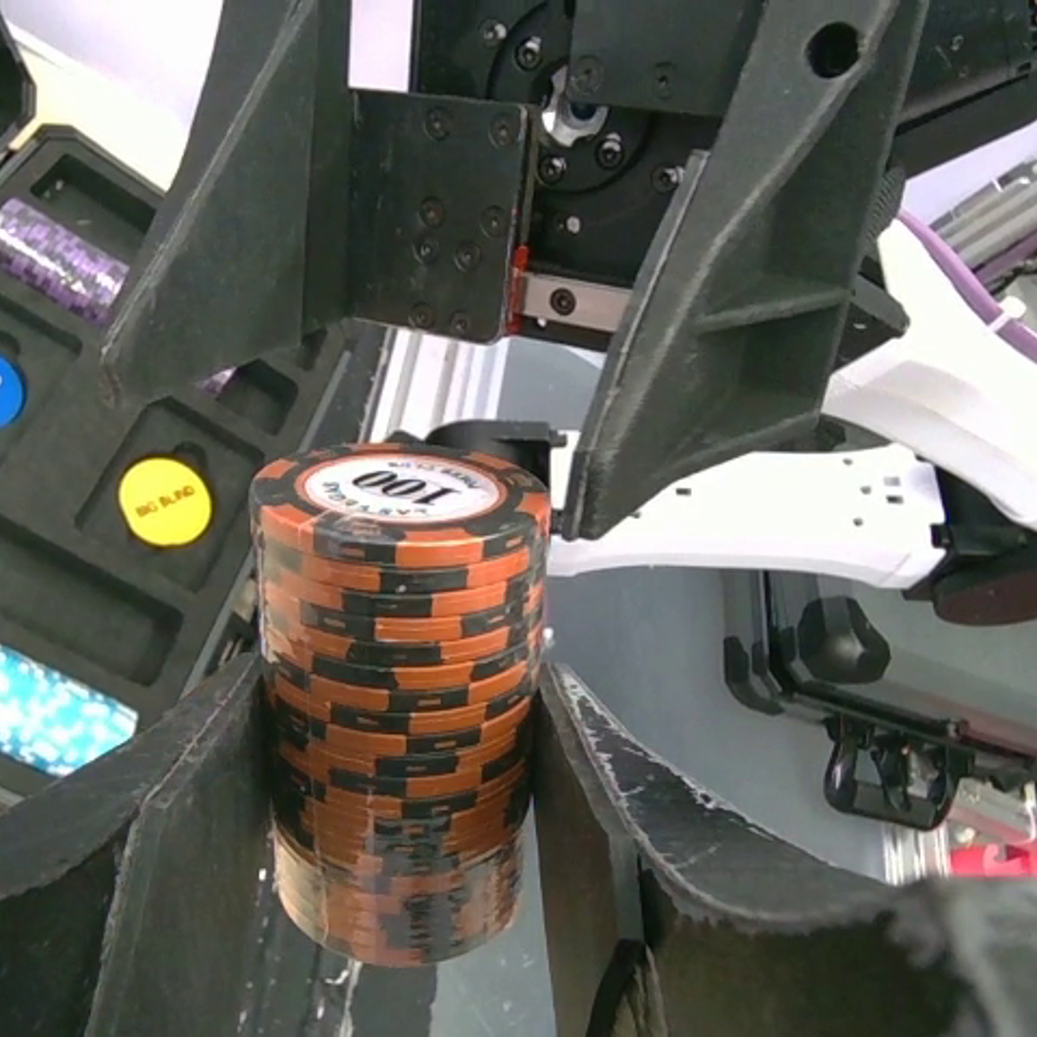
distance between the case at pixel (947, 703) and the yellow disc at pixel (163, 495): 55.9 centimetres.
